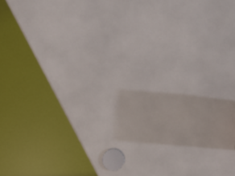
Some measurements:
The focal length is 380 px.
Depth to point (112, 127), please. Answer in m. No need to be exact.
0.43 m

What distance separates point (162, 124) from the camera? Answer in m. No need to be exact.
0.43 m

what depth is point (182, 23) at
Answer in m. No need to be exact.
0.44 m

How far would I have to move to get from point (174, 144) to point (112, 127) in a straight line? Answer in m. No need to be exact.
0.07 m

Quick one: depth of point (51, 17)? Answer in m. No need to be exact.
0.44 m

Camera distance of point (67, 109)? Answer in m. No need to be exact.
0.43 m

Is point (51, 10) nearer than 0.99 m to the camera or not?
yes

